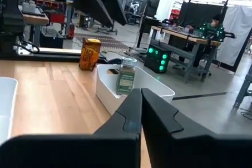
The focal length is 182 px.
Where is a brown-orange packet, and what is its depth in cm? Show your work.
Pixel: (90, 55)
Opposite edges: (87, 70), (92, 38)
Size in the image = sqrt((92 - 87)^2 + (70 - 38)^2) = 32 px
Actual size ≈ 12.0 cm
Depth = focal length * actual size / size in the image = 182 * 12.0 / 32 = 68.2 cm
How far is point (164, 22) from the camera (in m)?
3.84
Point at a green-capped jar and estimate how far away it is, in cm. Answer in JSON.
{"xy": [126, 77], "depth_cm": 51.2}
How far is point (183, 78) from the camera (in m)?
3.66
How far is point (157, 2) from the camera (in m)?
4.09
